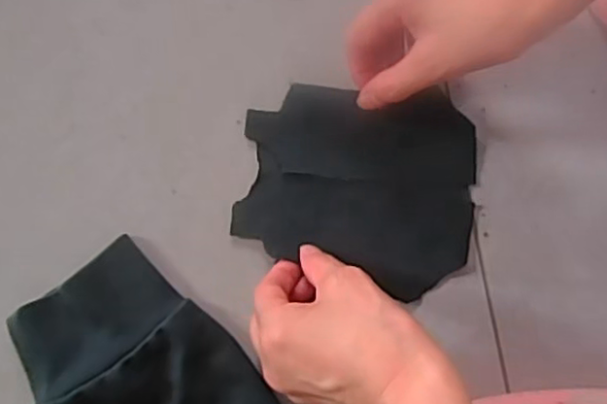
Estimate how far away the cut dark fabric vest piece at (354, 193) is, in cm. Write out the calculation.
Edges: (232, 207), (473, 207)
True span: about 15.5 cm
Apparent span = 473 - 232 = 241 px
Focal length: about 640 px
Distance from the camera = focal length * true span / apparent span = 640 * 15.5 / 241 = 41.2 cm
